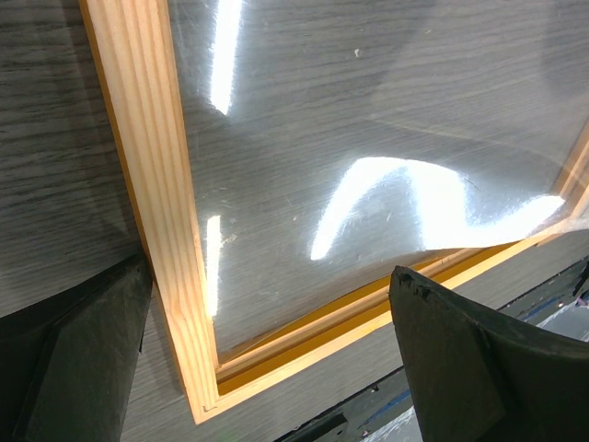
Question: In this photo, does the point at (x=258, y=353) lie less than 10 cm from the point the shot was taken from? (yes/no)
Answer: No

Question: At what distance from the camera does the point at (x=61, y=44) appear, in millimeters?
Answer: 99 mm

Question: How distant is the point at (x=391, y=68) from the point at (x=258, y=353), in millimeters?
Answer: 157 mm

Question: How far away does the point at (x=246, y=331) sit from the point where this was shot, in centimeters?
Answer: 20.9 cm

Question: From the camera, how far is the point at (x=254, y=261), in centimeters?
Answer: 18.2 cm

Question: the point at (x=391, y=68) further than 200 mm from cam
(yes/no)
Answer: No

